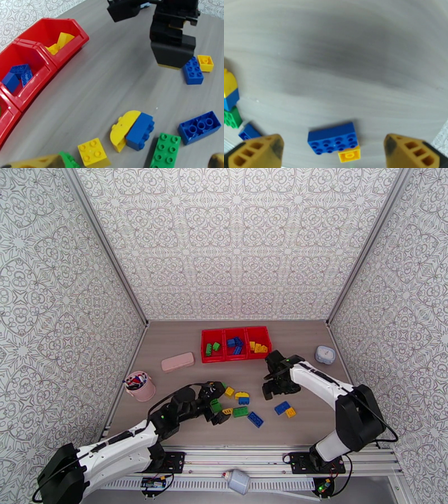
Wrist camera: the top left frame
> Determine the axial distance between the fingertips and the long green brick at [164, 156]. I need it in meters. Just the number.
0.083
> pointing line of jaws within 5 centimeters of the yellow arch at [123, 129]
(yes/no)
No.
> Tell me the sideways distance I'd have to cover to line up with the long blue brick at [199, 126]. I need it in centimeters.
10.4 to the right
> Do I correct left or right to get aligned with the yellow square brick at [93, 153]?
left
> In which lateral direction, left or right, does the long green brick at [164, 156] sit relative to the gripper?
right
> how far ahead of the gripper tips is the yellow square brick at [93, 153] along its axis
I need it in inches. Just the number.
3.0
